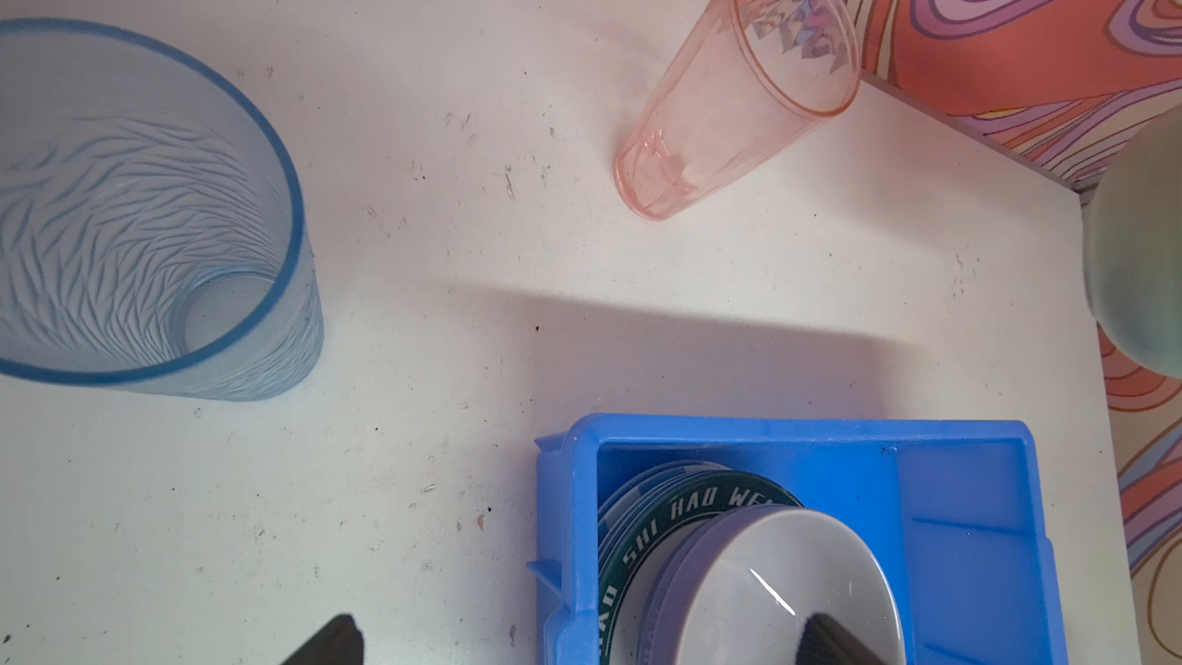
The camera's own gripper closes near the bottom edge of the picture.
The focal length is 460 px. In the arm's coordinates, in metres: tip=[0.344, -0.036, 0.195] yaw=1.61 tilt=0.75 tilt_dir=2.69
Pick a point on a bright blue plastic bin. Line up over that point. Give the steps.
Bright blue plastic bin: at (935, 486)
Where the gripper would land: (445, 535)
Gap right in the image ≈ 0.386 m
Gap up in the image ≈ 0.018 m
Image right, in the arm's axes = (cos(yaw), sin(yaw)) = (cos(1.61), sin(1.61)) = (-0.039, 0.999)
Image up, in the arm's axes = (-sin(yaw), cos(yaw)) = (-0.999, -0.039)
Move = gap right · image right + gap up · image up = 0.386 · (-0.039, 0.999) + 0.018 · (-0.999, -0.039) = (-0.033, 0.385) m
Goal = tip + move = (0.344, -0.036) + (-0.033, 0.385) = (0.311, 0.349) m
Length of the move = √((-0.033)² + 0.385²) = 0.386 m
Lined up already (within 0.02 m)? 0.386 ≥ 0.02, so no
